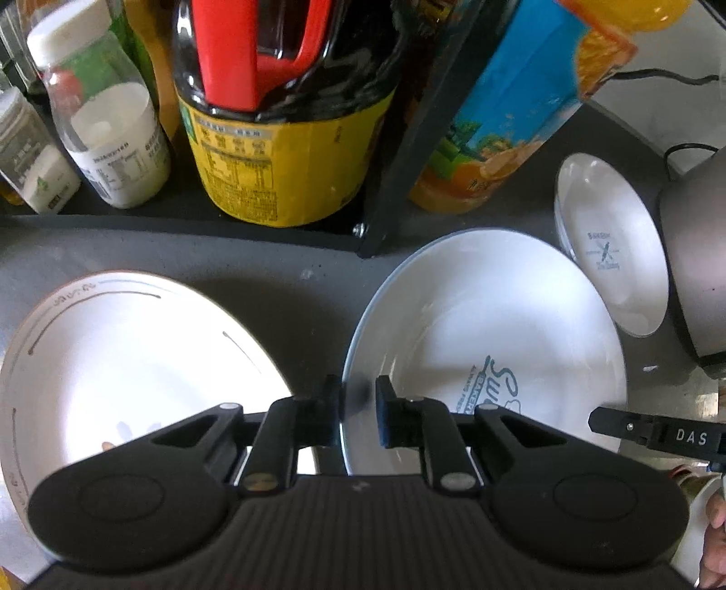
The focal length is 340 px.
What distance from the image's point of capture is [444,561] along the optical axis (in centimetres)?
3.9

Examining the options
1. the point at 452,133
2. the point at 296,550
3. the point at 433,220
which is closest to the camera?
the point at 296,550

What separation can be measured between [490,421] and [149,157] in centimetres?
20.2

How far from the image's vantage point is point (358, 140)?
0.415 ft

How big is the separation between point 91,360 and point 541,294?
10.98 inches

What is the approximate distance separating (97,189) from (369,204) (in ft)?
0.536

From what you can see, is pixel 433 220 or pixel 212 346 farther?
pixel 433 220

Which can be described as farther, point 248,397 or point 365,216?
point 365,216

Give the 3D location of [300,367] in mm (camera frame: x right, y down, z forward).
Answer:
(-33, 36, 183)

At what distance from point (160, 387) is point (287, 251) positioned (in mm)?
108

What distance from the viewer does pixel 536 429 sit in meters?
0.078

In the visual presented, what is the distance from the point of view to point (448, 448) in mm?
72

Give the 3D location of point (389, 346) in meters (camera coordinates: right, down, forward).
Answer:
(0.015, 0.022, 0.168)

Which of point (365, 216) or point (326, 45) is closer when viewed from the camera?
point (326, 45)

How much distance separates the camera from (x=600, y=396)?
0.189 metres

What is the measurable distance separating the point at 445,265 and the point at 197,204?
146 mm

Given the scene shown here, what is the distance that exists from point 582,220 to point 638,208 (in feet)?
0.306

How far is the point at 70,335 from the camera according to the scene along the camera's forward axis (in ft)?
0.457

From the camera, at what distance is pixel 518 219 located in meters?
0.241

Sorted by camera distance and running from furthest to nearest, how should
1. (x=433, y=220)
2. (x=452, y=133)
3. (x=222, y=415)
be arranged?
(x=433, y=220) > (x=452, y=133) > (x=222, y=415)

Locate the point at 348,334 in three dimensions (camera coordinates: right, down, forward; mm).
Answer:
(-7, 18, 193)

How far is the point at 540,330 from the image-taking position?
0.676 feet

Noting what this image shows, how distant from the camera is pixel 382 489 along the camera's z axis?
57mm
